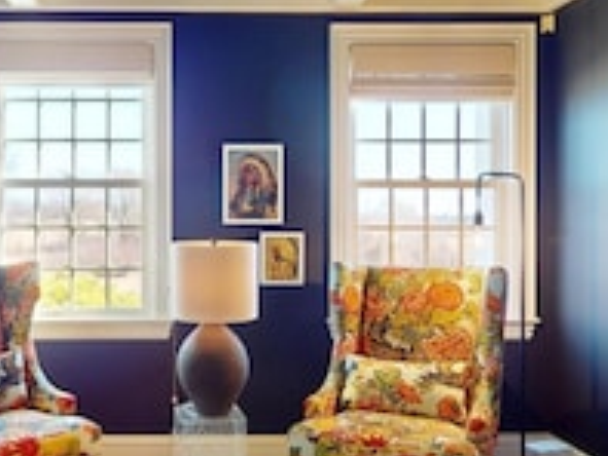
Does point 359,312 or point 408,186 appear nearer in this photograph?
point 359,312

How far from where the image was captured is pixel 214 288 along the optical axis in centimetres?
354

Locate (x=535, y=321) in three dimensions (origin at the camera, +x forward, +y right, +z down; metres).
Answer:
(4.58, 1.21, 0.51)

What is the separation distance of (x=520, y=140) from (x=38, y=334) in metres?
2.85

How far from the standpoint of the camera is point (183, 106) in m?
4.38

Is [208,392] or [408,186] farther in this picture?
[408,186]

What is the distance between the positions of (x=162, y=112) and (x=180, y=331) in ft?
3.96

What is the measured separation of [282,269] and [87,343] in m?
1.15

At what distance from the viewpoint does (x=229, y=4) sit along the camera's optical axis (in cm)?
436

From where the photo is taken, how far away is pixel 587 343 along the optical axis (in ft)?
14.0

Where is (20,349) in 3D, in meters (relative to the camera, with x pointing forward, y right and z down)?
(3.60, -1.33, 0.56)

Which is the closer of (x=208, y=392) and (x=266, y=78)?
(x=208, y=392)

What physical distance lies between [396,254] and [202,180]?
1.18 metres

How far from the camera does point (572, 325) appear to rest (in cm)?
444

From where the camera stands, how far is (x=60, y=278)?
4.40m

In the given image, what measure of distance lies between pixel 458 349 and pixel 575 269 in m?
1.05

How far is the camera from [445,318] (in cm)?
374

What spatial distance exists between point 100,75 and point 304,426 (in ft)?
7.25

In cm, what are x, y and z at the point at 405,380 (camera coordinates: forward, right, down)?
(355, 41, 65)

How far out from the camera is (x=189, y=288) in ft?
11.6

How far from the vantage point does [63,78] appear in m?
4.29
